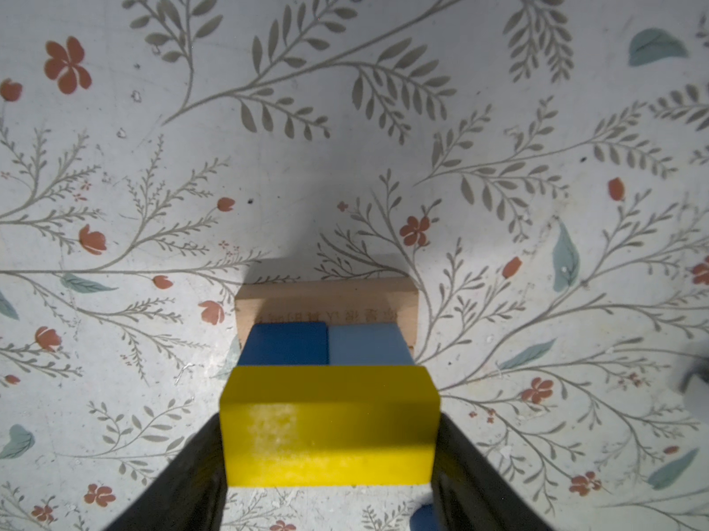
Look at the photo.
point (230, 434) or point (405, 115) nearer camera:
point (230, 434)
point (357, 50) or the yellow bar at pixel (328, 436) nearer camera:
the yellow bar at pixel (328, 436)
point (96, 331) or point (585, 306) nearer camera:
point (96, 331)
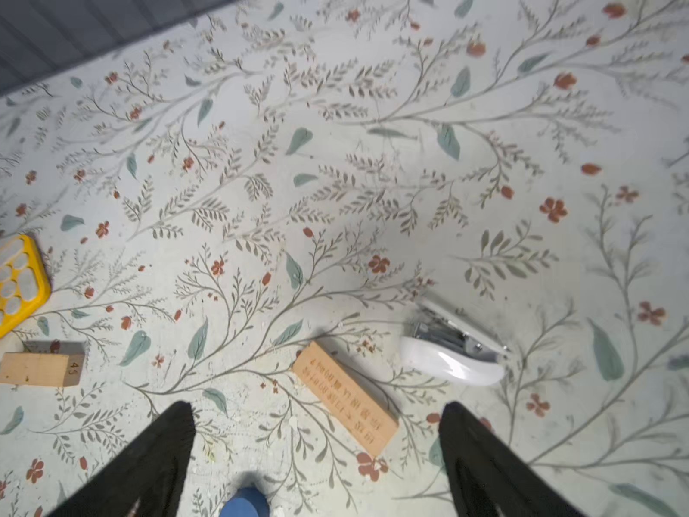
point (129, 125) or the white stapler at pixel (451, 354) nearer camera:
the white stapler at pixel (451, 354)
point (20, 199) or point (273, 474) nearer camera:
point (273, 474)
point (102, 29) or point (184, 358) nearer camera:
point (184, 358)
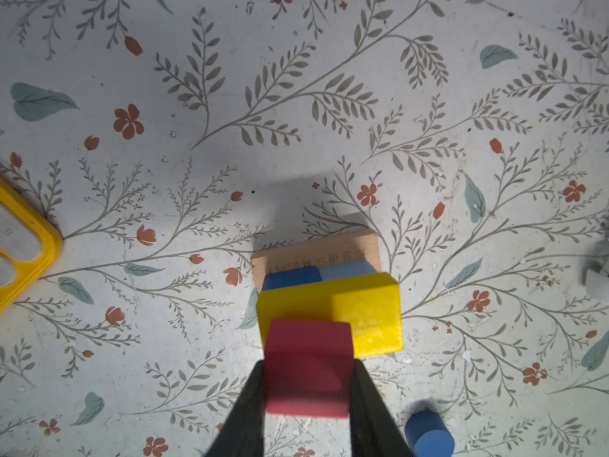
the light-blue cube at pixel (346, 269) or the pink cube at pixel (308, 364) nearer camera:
the pink cube
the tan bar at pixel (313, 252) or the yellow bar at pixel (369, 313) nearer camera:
the yellow bar
